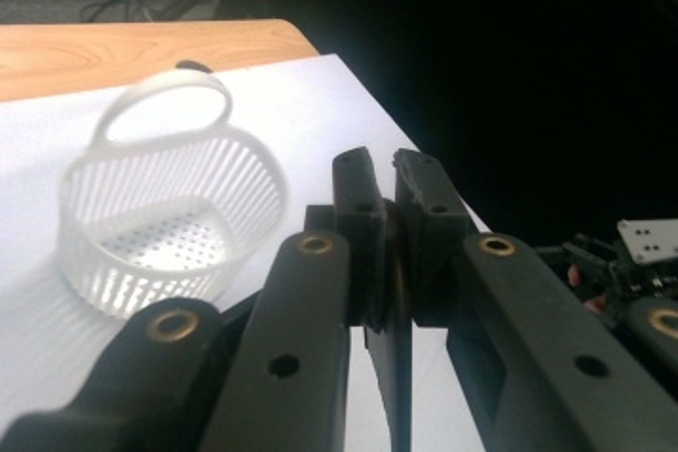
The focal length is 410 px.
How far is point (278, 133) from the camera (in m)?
0.47
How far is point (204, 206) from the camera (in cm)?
34.8
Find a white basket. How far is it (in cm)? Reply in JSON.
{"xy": [175, 200], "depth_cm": 33.2}
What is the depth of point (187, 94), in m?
0.42
